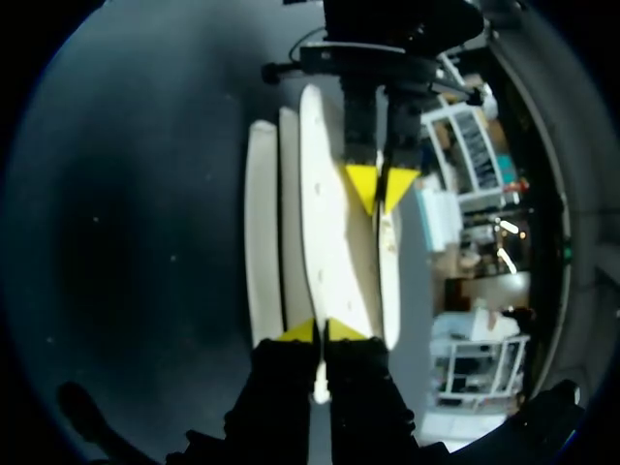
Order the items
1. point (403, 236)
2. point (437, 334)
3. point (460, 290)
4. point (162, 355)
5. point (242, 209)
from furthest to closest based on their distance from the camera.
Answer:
point (460, 290) → point (437, 334) → point (403, 236) → point (242, 209) → point (162, 355)

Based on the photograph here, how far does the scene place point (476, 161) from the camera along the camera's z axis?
1873 millimetres

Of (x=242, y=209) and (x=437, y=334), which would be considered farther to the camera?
(x=437, y=334)

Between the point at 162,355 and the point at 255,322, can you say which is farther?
the point at 255,322

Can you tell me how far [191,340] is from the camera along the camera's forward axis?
0.312 feet

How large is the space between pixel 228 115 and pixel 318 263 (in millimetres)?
135

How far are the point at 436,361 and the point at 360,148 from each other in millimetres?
4111

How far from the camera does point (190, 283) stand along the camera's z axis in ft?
0.34

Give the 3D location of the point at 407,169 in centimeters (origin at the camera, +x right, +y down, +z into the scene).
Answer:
(5.9, -4.9, 12.5)

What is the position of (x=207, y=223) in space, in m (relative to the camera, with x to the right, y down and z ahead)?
(-0.070, -0.011, 0.116)

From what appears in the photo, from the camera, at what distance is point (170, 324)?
0.09 meters

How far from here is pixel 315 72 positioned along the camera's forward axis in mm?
93

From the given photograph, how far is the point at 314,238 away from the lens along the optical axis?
0.11m

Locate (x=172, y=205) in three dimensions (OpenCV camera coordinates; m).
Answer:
(-0.088, -0.021, 0.099)

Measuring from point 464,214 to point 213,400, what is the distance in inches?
132.37

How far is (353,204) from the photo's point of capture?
5.95 inches

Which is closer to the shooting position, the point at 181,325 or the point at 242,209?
the point at 181,325

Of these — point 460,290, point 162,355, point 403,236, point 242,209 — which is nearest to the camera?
point 162,355

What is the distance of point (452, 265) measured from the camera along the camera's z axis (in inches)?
143.17

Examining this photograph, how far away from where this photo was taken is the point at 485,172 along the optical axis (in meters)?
1.81

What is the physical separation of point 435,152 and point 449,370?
361.2cm

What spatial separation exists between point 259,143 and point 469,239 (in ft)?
14.06

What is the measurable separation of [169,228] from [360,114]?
0.13 metres
